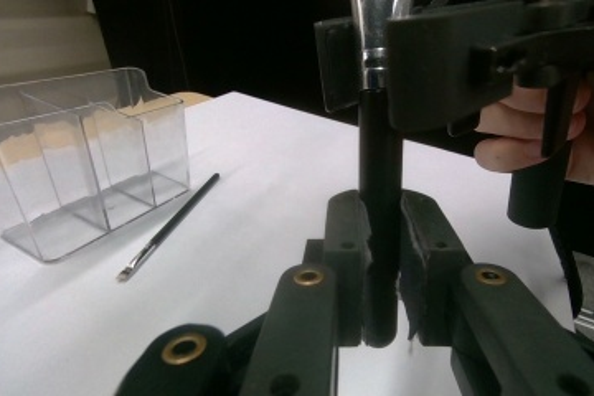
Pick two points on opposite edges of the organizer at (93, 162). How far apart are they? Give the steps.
Actual size ≈ 12.0 cm
Opposite edges: (76, 76), (99, 236)
Size in pixels = sqrt((99 - 76)^2 + (236 - 76)^2) = 162 px
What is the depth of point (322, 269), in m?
0.07
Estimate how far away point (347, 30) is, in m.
0.08
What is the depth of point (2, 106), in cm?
22.8
